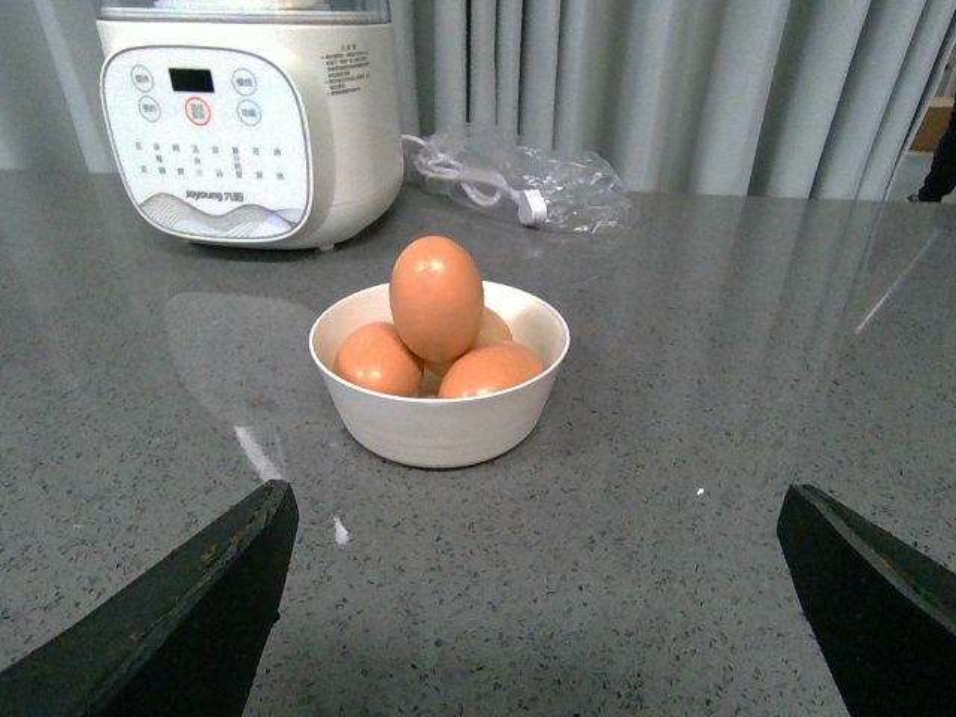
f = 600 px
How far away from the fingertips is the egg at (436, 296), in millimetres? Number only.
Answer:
163
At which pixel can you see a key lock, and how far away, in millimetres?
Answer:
Not visible
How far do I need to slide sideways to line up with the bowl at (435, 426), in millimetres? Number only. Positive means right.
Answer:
-26
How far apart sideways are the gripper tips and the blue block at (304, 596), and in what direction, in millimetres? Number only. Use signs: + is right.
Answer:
Not in this picture
